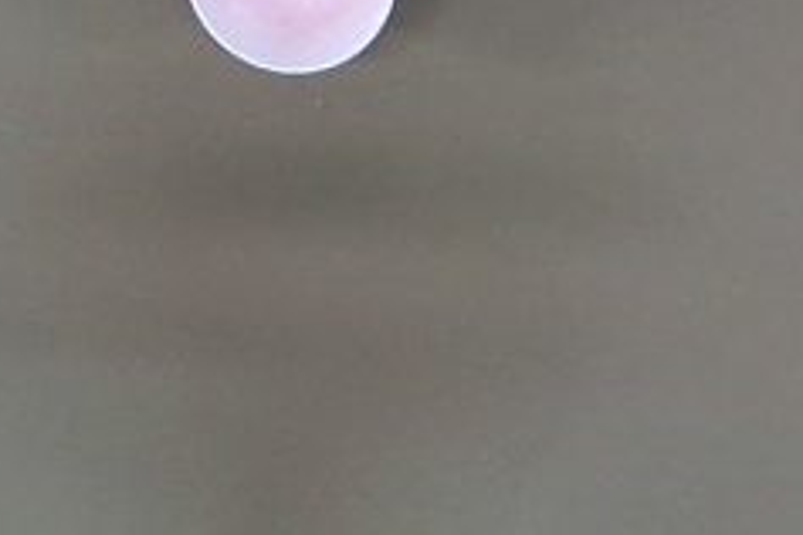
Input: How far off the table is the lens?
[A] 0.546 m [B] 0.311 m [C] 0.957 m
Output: [A] 0.546 m
